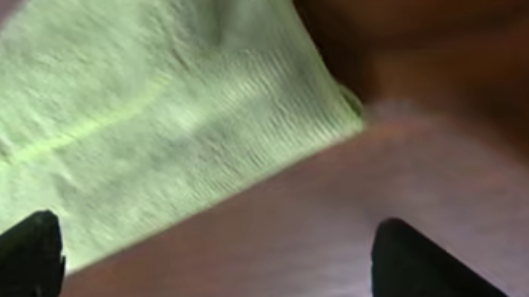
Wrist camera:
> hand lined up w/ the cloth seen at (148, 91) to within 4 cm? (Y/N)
Y
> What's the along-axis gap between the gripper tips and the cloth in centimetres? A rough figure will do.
Approx. 9 cm.
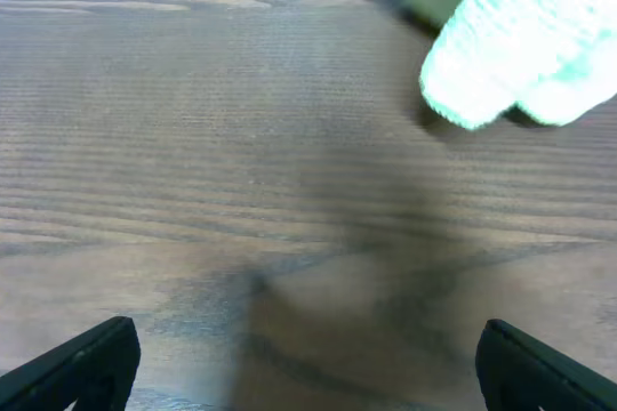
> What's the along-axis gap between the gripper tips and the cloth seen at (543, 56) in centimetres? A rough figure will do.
Approx. 8 cm.
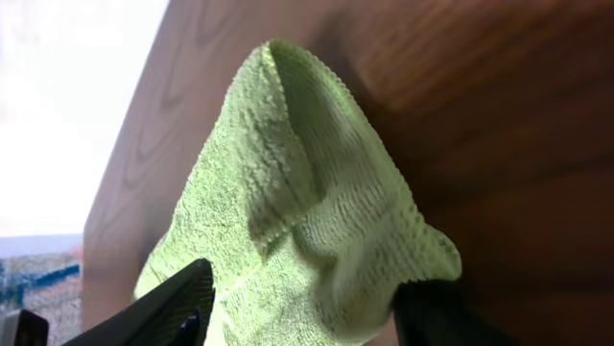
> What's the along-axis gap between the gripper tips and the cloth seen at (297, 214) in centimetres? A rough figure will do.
Approx. 2 cm.
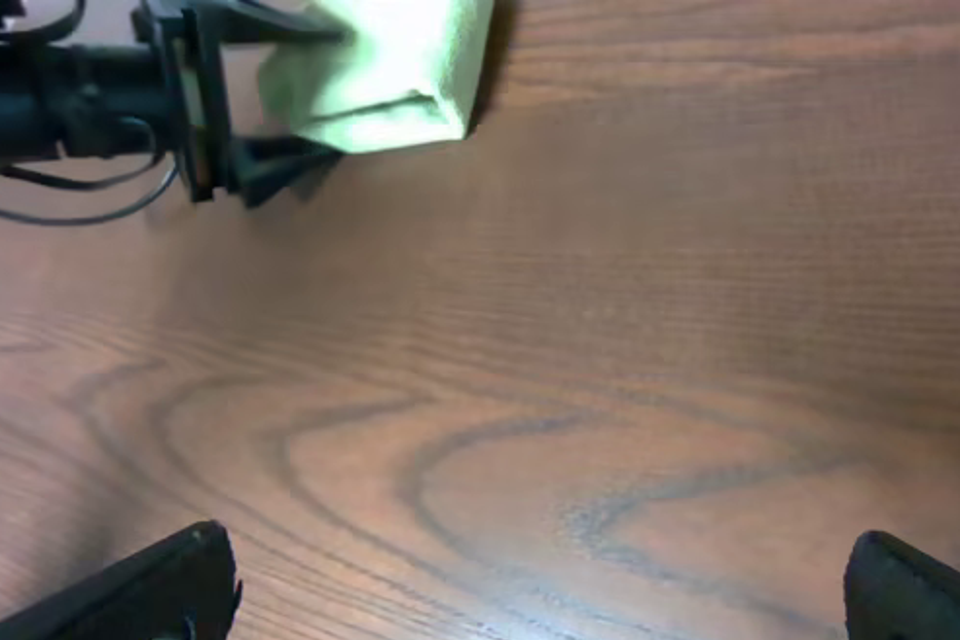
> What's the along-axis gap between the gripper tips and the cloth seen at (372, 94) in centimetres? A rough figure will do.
Approx. 32 cm.
